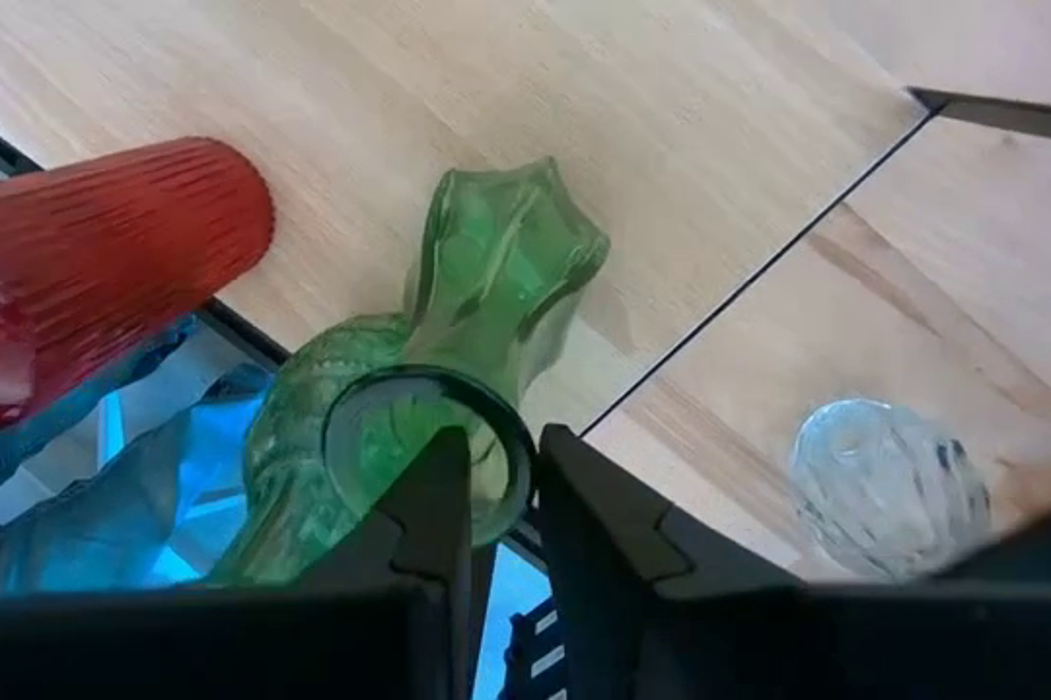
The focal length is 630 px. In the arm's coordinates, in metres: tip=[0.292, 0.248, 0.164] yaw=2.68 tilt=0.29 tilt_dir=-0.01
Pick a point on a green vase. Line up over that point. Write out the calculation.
Green vase: at (514, 245)
Going straight down, the gripper lands at: (514, 452)
Offset right in the picture ≈ -0.009 m
Offset up in the picture ≈ 0.021 m
Picture right, in the arm's axes = (cos(yaw), sin(yaw)) = (cos(2.68), sin(2.68)) = (-0.895, 0.445)
Picture up, in the arm's axes = (-sin(yaw), cos(yaw)) = (-0.445, -0.895)
Move = offset right × picture right + offset up × picture up = -0.009 × (-0.895, 0.445) + 0.021 × (-0.445, -0.895) = (-0.001, -0.023) m
Target = tip + move = (0.292, 0.248) + (-0.001, -0.023) = (0.291, 0.225) m
Length of the move = √((-0.001)² + (-0.023)²) = 0.023 m
Lined up already (within 0.02 m)? 0.023 ≥ 0.02, so no
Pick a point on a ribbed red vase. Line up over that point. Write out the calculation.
Ribbed red vase: at (8, 280)
Going straight down, the gripper lands at: (514, 452)
Offset right in the picture ≈ -0.107 m
Offset up in the picture ≈ 0.019 m
Picture right, in the arm's axes = (cos(yaw), sin(yaw)) = (cos(2.68), sin(2.68)) = (-0.895, 0.445)
Picture up, in the arm's axes = (-sin(yaw), cos(yaw)) = (-0.445, -0.895)
Move = offset right × picture right + offset up × picture up = -0.107 × (-0.895, 0.445) + 0.019 × (-0.445, -0.895) = (0.087, -0.065) m
Target = tip + move = (0.292, 0.248) + (0.087, -0.065) = (0.379, 0.183) m
Length of the move = √(0.087² + (-0.065)²) = 0.109 m
Lined up already (within 0.02 m)? 0.109 ≥ 0.02, so no
